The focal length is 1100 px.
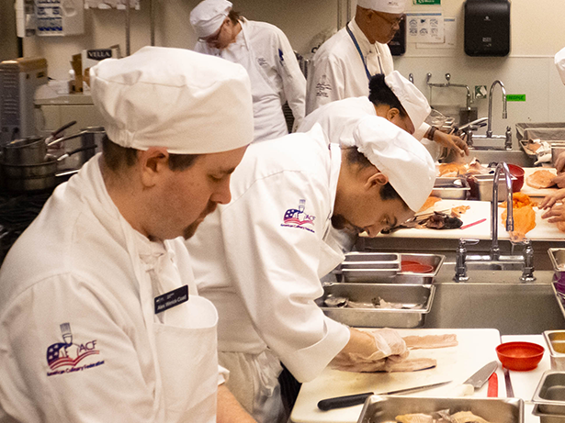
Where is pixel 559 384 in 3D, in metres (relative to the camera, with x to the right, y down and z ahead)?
(0.65, 0.41, 2.53)

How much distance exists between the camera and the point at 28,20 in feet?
24.1

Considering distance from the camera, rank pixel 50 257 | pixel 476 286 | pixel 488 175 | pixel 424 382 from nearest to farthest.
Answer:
pixel 50 257
pixel 424 382
pixel 476 286
pixel 488 175

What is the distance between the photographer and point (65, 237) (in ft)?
5.95

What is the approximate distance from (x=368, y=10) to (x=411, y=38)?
2.20 metres

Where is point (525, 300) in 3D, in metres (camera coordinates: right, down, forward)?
(0.78, 0.29, 3.46)

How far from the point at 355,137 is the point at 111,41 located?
584cm

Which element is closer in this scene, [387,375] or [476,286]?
[387,375]

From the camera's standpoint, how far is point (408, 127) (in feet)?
14.0

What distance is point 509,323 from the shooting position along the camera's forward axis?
3.28 metres

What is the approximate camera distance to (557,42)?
805cm

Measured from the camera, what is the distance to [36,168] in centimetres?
524

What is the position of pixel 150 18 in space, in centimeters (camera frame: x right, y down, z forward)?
(-92, -138, 819)

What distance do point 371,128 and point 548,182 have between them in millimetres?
3049

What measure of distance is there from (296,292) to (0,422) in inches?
33.8

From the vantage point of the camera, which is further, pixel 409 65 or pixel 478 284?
pixel 409 65

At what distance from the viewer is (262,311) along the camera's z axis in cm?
258

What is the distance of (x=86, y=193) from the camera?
6.05ft

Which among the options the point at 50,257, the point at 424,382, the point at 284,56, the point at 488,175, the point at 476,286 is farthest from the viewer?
the point at 284,56

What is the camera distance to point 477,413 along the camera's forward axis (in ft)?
7.85

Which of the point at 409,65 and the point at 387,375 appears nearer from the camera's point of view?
the point at 387,375

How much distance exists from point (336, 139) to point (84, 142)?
2.60 meters

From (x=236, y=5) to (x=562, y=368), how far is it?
19.8ft
